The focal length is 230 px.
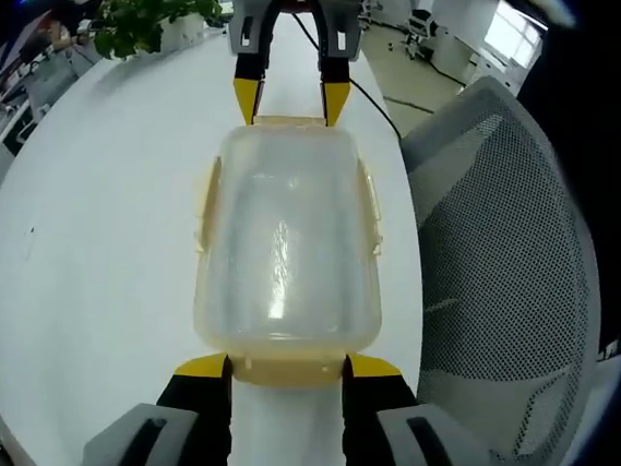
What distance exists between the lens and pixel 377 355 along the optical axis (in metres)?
0.175

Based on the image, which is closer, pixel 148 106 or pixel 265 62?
pixel 265 62

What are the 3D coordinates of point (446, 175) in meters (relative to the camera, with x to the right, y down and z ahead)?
(0.178, -0.078, 0.258)

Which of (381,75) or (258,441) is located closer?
(258,441)

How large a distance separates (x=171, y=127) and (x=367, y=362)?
14.94 inches

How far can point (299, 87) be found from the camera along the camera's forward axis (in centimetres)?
33.5

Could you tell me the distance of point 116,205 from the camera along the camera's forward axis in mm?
221

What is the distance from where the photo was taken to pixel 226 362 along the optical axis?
91 millimetres

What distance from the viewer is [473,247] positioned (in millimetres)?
209

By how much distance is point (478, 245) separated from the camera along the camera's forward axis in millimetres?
202

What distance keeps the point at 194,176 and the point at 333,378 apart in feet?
0.813

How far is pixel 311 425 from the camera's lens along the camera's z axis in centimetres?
14.6

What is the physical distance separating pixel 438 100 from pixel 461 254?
222.2cm

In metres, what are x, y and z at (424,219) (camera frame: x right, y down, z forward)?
(0.155, -0.020, 0.290)

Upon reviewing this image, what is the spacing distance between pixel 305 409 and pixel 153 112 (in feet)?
1.600

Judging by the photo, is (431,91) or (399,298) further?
(431,91)

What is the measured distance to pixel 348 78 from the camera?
155mm

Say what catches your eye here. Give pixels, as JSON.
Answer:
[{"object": "white table", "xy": [97, 245]}]
